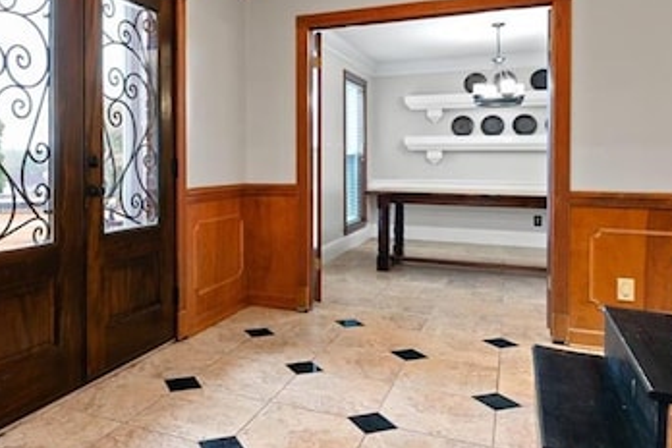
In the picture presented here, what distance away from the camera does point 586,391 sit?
2.25 m

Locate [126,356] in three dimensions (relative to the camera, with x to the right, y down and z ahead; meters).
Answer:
(-1.11, 0.69, 2.75)

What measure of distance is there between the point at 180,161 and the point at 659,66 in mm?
2791

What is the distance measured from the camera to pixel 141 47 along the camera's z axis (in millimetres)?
2783

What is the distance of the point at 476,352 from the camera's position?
10.8ft

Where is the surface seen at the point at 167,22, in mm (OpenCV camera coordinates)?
(-996, -1194, 2944)

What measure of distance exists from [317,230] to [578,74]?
6.46 feet

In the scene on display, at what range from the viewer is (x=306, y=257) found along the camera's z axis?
393 centimetres

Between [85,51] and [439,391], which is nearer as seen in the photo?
[85,51]

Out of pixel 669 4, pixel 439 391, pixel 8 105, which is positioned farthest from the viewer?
pixel 669 4

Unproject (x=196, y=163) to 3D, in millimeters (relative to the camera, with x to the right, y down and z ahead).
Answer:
(-899, -391, 3295)

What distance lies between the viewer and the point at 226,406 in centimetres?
240

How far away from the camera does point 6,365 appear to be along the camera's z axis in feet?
6.60

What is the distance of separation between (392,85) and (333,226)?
8.23ft

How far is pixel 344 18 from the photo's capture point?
12.2 ft

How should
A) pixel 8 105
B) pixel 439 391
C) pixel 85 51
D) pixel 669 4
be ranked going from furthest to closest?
pixel 669 4 > pixel 439 391 > pixel 85 51 > pixel 8 105

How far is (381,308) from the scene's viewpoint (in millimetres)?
4149

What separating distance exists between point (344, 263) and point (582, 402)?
3.78m

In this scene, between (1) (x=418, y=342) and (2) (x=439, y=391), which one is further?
(1) (x=418, y=342)

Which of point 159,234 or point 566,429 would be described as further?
point 159,234

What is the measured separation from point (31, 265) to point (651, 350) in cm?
230

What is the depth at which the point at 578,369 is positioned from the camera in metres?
2.45

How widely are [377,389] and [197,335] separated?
1213 mm
